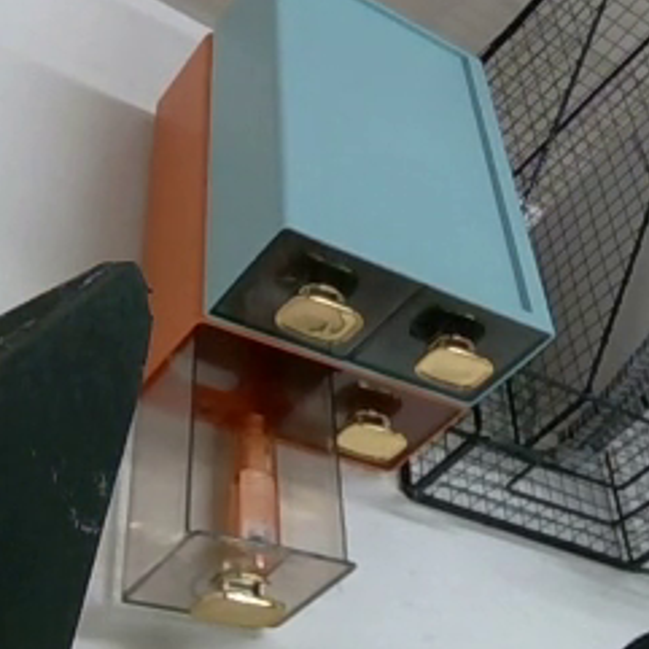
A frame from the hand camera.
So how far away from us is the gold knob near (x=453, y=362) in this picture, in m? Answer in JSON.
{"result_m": 0.517}
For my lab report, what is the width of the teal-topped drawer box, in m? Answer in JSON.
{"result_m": 0.171}
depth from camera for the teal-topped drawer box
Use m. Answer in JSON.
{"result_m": 0.490}
